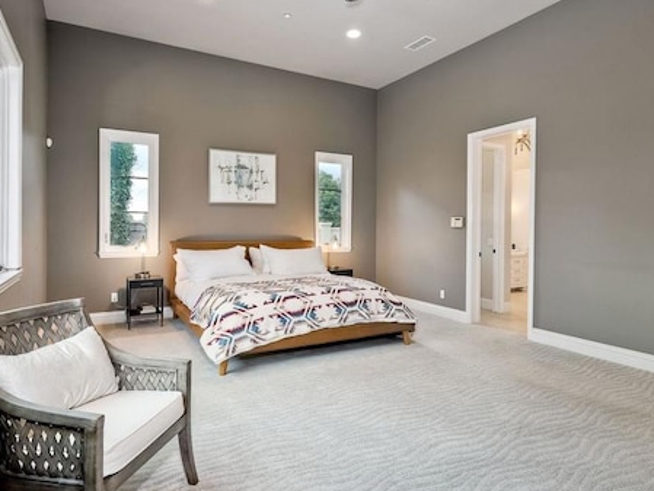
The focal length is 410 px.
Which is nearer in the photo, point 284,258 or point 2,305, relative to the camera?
point 2,305

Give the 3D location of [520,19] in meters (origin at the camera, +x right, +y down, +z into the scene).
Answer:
(2.10, -2.46, 4.43)

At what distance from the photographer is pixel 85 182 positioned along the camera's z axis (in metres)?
4.70

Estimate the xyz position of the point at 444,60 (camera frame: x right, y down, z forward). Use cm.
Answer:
(157, -247, 542)

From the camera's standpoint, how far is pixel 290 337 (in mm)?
3564

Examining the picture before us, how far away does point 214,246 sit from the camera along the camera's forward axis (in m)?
5.31

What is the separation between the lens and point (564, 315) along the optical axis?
13.6 ft

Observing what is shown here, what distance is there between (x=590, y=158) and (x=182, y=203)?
15.0 ft

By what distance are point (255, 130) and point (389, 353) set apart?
11.6ft

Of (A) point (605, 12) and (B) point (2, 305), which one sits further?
(A) point (605, 12)

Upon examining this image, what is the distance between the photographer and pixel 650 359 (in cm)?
352

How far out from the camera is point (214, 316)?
3.52 metres

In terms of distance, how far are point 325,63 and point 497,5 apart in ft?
7.51

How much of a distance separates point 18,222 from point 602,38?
515cm

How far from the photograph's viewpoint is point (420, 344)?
421cm

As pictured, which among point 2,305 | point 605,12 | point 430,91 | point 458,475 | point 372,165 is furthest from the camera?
point 372,165

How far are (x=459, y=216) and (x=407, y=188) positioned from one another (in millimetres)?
1077

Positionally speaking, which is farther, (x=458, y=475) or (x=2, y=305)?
(x=2, y=305)

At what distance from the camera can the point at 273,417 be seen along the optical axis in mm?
2613

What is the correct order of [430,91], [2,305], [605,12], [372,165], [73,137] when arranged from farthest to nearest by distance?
[372,165] → [430,91] → [73,137] → [605,12] → [2,305]

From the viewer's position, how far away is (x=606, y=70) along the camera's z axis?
148 inches

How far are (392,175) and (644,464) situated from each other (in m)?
4.80

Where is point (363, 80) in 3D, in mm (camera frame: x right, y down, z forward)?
(557, -2557, 6283)
